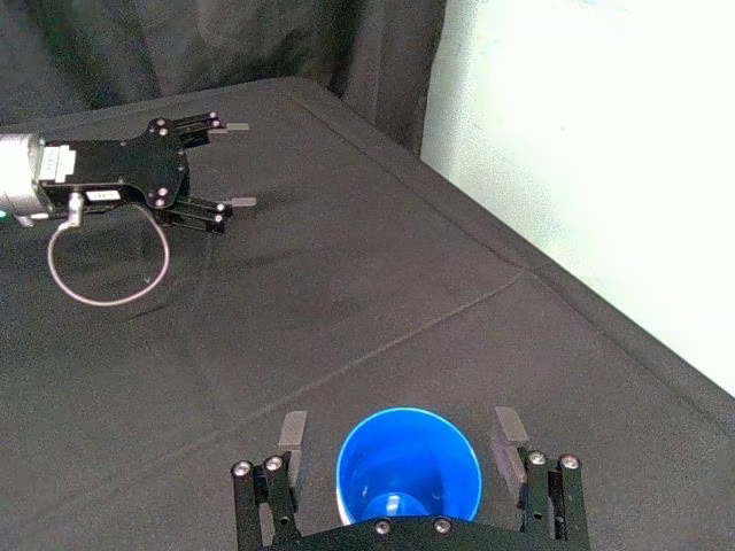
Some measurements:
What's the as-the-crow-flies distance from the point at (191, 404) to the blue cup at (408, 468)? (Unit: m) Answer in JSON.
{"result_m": 0.168}
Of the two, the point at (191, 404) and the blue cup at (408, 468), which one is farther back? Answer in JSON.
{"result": "point at (191, 404)"}
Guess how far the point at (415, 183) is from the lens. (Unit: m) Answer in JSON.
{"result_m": 0.559}
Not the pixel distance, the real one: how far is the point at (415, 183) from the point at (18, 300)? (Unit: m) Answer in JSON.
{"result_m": 0.425}
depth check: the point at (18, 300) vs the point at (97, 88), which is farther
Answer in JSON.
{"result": "point at (97, 88)"}
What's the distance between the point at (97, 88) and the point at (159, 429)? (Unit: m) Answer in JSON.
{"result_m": 0.599}
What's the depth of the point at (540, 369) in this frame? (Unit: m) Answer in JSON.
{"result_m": 0.365}
